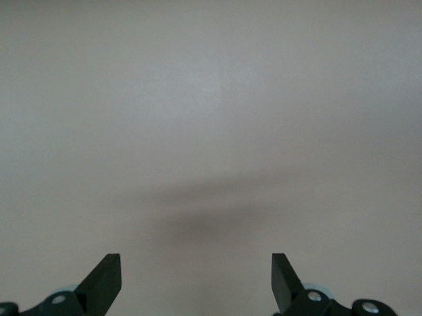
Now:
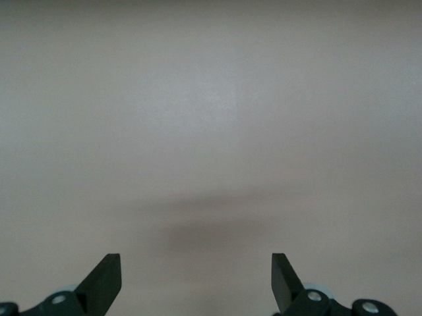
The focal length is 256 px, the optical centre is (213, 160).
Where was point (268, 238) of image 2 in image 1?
[263, 229]
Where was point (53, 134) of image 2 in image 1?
[23, 130]
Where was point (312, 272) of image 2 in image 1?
[312, 262]
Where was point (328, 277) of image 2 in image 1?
[329, 267]
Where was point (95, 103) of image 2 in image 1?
[66, 93]
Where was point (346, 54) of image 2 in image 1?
[340, 22]
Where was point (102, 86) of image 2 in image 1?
[72, 74]
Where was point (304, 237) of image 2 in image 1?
[302, 226]
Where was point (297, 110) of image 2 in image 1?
[288, 88]
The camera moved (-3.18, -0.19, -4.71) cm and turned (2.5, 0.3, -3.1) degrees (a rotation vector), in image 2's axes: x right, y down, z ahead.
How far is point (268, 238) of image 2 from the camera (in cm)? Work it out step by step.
Same point in image 1: (263, 229)
Lens distortion: small
Without the rotation = (263, 229) rotated by (-2.5, -0.3, 3.1) degrees = (258, 244)
Parallax in x = 258 - 268 = -10 px
Pixels from centre = 258 - 213 = 45 px
Depth = (focal length * move right - pixels from centre * move ahead) / parallax = (256 * (-3.18) - 45 * (-4.71)) / (-10) = (-814.08 - (-211.95)) / (-10) = -602.13 / (-10) = 60.2 cm
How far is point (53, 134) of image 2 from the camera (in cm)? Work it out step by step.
Same point in image 1: (23, 130)
Lens distortion: small
Without the rotation = (23, 130) rotated by (-2.5, -0.3, 3.1) degrees = (23, 131)
Parallax in x = 23 - 53 = -30 px
Pixels from centre = 23 - 213 = -190 px
Depth = (focal length * move right - pixels from centre * move ahead) / parallax = (256 * (-3.18) - (-190) * (-4.71)) / (-30) = (-814.08 - 894.9) / (-30) = -1708.98 / (-30) = 57.0 cm
